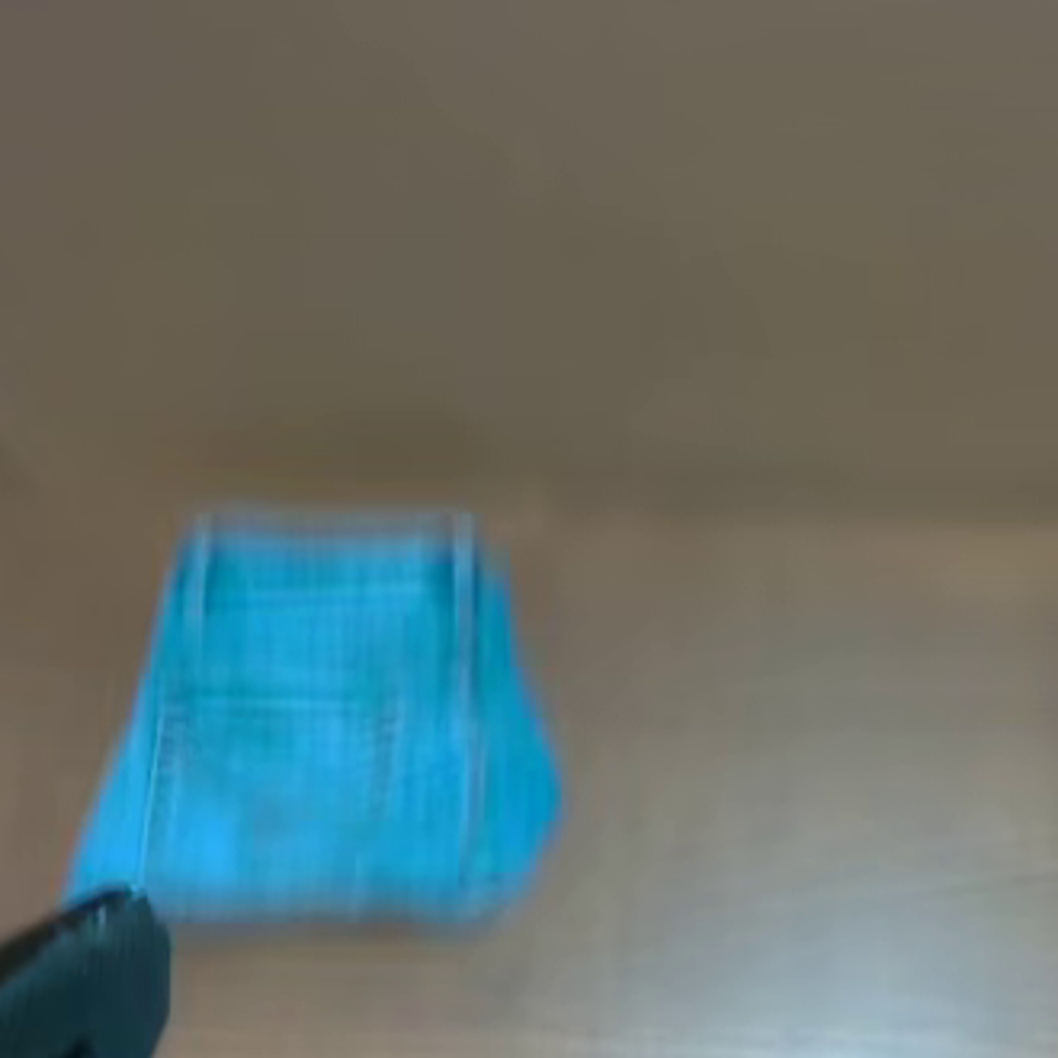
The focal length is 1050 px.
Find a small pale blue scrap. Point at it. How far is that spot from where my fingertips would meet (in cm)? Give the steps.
Where the fingertips would meet: at (656, 948), depth ≈ 9.5 cm
Small pale blue scrap: at (331, 774), depth ≈ 58.7 cm
Ahead = object depth - fingertip depth = 58.7 - 9.5 = 49.2 cm
Right of the fingertips ≈ -18.8 cm
Down from the fingertips ≈ 7.6 cm
Straight-line distance = √(ahead² + right² + down²) = √(49.2² + (-18.8)² + 7.6²) = 53.2 cm
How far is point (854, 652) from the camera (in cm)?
70.8
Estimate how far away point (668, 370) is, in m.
0.678
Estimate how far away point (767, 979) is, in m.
0.571
